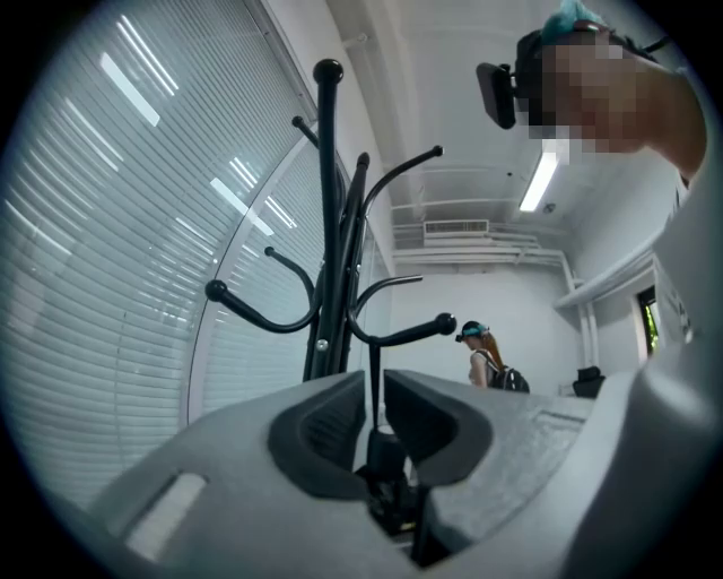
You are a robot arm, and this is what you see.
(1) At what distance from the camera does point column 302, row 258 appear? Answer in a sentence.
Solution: In camera coordinates, point column 302, row 258 has a depth of 72.5 centimetres.
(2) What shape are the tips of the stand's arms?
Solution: Round, like balls
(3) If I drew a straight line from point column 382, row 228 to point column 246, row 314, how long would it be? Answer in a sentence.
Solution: Point column 382, row 228 and point column 246, row 314 are 223.3 centimetres apart.
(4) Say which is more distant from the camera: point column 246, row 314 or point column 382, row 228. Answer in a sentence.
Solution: When point column 246, row 314 and point column 382, row 228 are compared by camera distance, the farther is point column 382, row 228.
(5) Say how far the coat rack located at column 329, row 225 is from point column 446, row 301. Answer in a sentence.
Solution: As the crow flies, the coat rack located at column 329, row 225 to point column 446, row 301 is 278.7 centimetres.
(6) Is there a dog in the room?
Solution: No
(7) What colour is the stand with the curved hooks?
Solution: Black
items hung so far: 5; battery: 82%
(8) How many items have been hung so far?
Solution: So far, 5 items have been hung.
